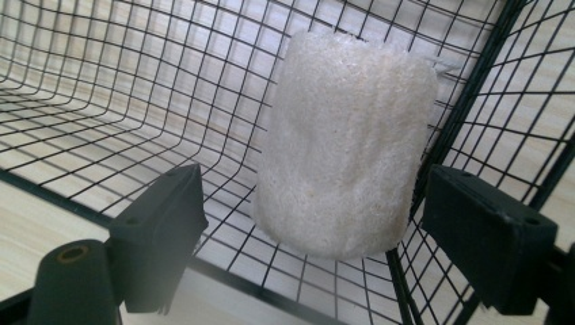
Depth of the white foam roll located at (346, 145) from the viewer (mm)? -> ~98mm
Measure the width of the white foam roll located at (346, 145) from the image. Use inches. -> ~2.2in
